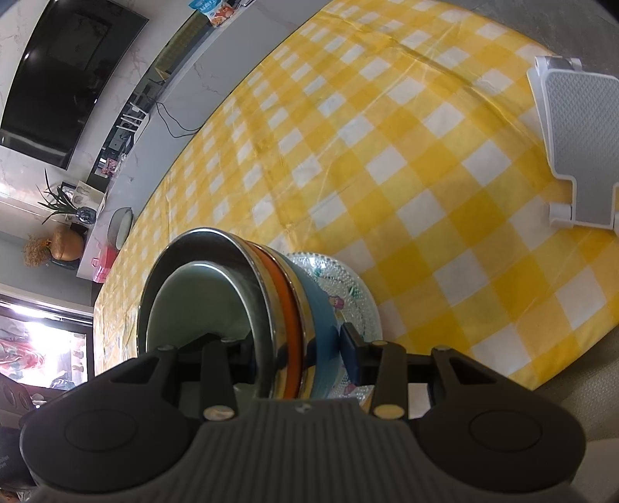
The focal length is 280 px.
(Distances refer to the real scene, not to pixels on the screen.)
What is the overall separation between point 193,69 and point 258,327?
1681mm

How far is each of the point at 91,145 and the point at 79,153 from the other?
11.7 centimetres

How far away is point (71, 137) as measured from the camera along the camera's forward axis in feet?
4.464

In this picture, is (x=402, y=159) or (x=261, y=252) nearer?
(x=261, y=252)

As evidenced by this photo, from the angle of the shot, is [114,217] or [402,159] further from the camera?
[114,217]

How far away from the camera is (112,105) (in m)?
1.408

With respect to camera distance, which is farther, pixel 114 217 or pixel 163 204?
pixel 114 217

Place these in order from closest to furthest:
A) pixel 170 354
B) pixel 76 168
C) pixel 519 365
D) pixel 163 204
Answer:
pixel 170 354 < pixel 519 365 < pixel 163 204 < pixel 76 168

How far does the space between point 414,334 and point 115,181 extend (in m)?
2.088

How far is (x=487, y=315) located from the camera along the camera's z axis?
151mm

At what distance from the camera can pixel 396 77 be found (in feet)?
0.779

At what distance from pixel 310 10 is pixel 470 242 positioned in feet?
5.433

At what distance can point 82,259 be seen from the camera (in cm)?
205.7

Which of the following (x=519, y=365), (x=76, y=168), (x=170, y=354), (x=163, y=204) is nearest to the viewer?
(x=170, y=354)

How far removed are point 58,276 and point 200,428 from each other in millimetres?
3175

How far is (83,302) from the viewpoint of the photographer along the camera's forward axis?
2.333 metres

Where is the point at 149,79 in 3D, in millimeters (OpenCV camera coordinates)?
(-975, -1149, 1394)

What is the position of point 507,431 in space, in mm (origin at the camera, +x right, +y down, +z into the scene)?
(44, 37, 42)

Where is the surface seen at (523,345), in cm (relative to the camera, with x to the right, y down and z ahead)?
(13.1, 5.0, 13.1)

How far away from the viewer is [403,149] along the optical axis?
0.217 m

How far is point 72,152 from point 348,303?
2216mm

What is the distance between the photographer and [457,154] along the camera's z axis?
18.6cm

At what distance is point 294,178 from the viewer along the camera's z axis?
0.291m
